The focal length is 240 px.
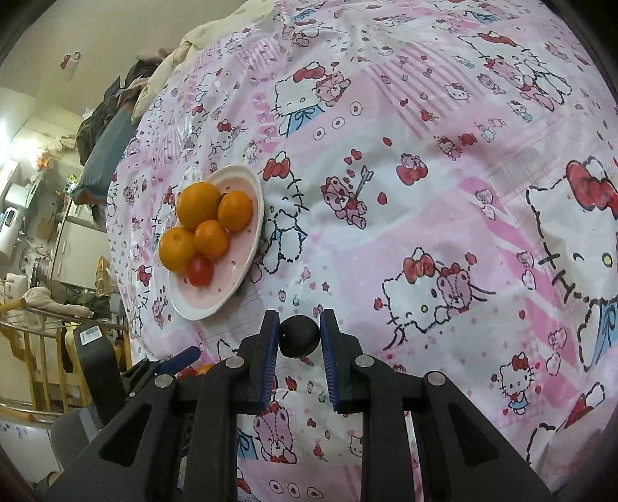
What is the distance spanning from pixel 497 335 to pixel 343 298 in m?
0.11

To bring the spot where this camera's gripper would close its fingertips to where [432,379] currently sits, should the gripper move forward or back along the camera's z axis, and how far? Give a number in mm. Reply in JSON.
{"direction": "back", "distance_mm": 67}

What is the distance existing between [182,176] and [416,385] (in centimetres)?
45.1

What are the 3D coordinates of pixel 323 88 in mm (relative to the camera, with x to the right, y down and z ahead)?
(28, -199, 229)

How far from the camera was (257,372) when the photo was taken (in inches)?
2.93

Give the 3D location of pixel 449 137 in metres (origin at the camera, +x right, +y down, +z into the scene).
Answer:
(0.117, -0.094, 0.143)

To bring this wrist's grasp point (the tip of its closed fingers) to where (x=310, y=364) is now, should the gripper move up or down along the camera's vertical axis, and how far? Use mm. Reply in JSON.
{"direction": "down", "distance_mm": 49}

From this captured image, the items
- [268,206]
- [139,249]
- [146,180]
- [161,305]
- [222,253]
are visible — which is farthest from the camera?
[146,180]

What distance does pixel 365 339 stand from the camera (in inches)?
5.87

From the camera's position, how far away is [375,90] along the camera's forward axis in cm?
17.8

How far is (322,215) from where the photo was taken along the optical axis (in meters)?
0.21

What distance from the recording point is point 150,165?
46.7 cm

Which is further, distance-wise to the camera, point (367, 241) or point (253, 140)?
point (253, 140)

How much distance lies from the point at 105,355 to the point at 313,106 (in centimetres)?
30.1

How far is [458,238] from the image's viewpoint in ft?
0.42

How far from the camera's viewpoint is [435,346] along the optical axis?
124 mm

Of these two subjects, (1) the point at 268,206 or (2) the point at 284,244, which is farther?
(1) the point at 268,206

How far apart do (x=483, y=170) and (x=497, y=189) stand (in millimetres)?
18

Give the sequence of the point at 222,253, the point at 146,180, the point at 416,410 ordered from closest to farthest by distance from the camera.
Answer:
1. the point at 416,410
2. the point at 222,253
3. the point at 146,180

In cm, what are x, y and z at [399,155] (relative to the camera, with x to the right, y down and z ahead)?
(8.5, -8.6, 17.6)

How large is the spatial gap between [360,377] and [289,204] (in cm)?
18.6

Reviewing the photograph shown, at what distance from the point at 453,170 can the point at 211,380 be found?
19.6 cm

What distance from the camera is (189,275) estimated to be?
0.27 metres

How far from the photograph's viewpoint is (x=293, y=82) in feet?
0.88

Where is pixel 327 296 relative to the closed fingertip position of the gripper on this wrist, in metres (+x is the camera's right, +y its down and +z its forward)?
(0.020, -0.007, 0.049)

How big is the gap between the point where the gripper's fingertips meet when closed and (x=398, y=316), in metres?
0.06

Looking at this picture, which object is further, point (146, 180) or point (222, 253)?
point (146, 180)
